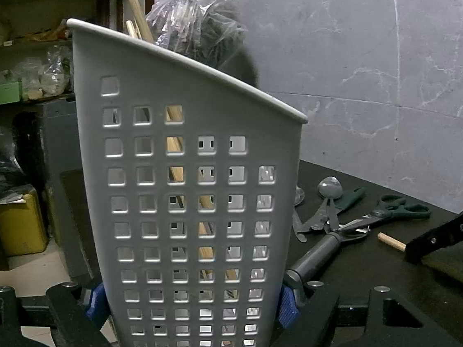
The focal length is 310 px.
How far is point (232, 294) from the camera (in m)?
0.110
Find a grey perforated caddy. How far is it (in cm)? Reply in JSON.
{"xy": [190, 181], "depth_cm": 9.2}
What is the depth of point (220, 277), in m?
0.104
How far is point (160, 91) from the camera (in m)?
0.083
